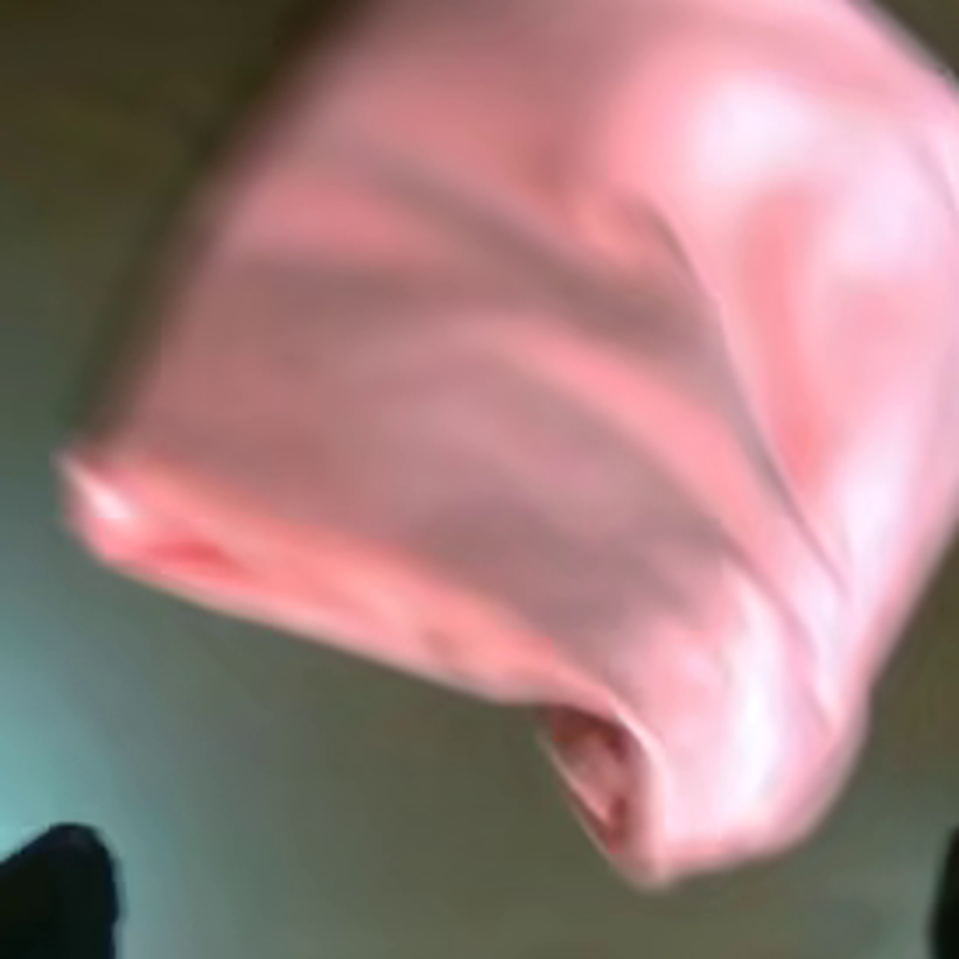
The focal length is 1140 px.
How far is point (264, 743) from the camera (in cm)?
25.0
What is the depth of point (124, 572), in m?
0.23
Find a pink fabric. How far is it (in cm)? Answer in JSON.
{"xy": [554, 428], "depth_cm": 19.5}
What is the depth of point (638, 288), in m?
0.20
